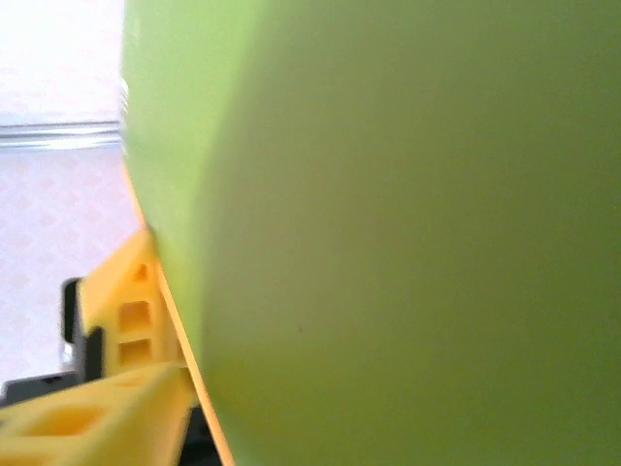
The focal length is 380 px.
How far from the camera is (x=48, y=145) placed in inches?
24.55

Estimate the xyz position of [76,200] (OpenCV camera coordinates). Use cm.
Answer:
(-39.7, -6.0, 64.4)

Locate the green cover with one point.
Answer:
[388,233]

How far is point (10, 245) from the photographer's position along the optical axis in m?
0.613

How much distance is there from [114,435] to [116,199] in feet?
2.194

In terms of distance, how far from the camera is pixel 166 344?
135 millimetres

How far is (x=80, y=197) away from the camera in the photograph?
2.120 feet

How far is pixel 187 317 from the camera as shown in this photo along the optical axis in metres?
0.111

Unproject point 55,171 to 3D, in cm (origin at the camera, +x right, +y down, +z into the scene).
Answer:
(-43.3, -11.0, 64.5)

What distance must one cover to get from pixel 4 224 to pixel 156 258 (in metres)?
0.655

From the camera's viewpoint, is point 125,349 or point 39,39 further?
point 39,39

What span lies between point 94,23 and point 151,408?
458 mm

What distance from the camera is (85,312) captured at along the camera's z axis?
122mm

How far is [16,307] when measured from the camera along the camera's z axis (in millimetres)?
599

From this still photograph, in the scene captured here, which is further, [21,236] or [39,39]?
[21,236]

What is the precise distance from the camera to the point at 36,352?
59.5 cm

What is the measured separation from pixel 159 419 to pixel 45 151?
28.37 inches

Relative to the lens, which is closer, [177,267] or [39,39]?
[177,267]
